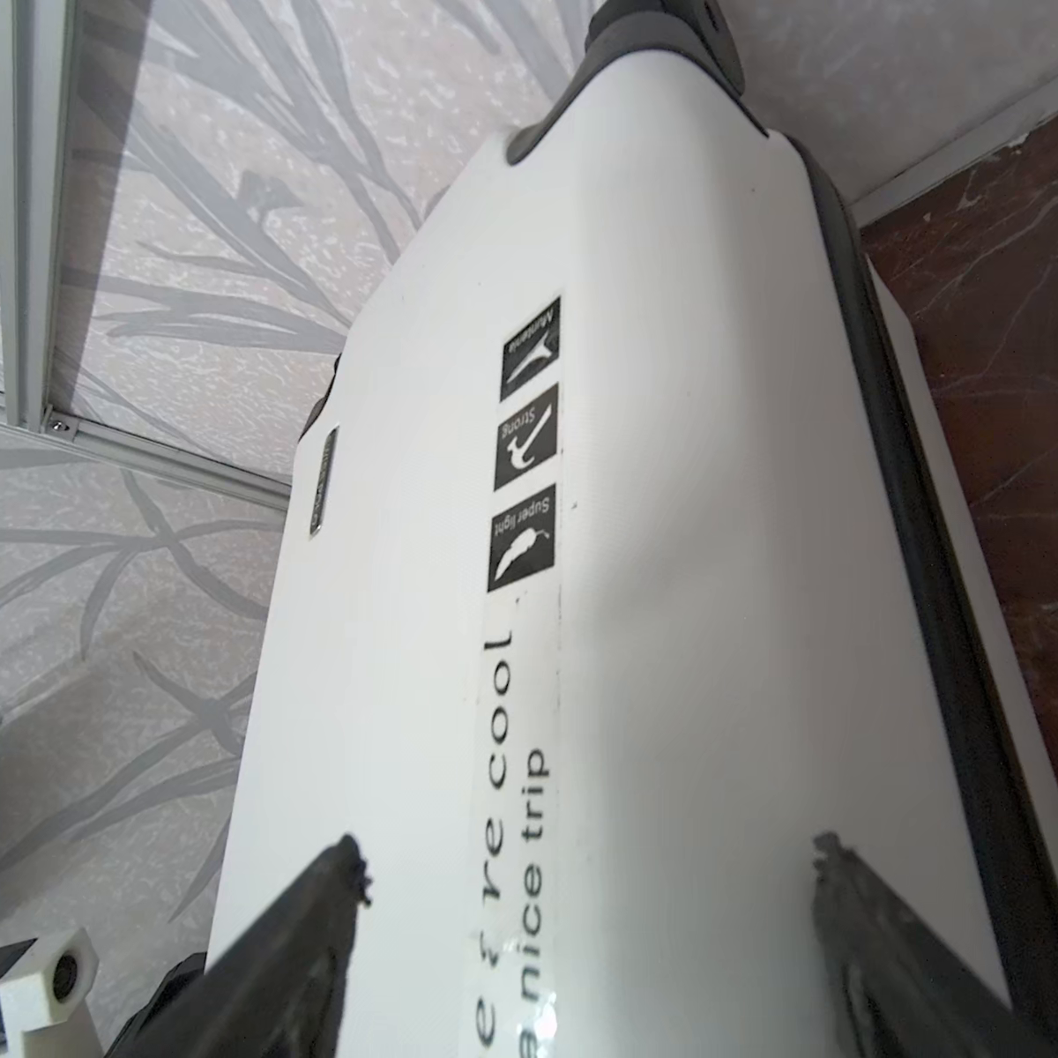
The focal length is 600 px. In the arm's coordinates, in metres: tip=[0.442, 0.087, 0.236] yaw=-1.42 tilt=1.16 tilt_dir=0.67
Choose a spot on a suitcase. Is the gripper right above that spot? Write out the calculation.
Suitcase: at (637, 648)
Going straight down, the gripper lands at: (634, 871)
Offset right in the image ≈ 0.002 m
Offset up in the image ≈ 0.036 m
Image right, in the arm's axes = (cos(yaw), sin(yaw)) = (cos(-1.42), sin(-1.42)) = (0.150, -0.989)
Image up, in the arm's axes = (-sin(yaw), cos(yaw)) = (0.989, 0.150)
Move = offset right × image right + offset up × image up = 0.002 × (0.150, -0.989) + 0.036 × (0.989, 0.150) = (0.036, 0.003) m
New position = tip + move = (0.442, 0.087) + (0.036, 0.003) = (0.478, 0.090) m
Distance to move = √(0.036² + 0.003²) = 0.036 m
Lined up (within 0.02 m)? 0.036 ≥ 0.02, so no
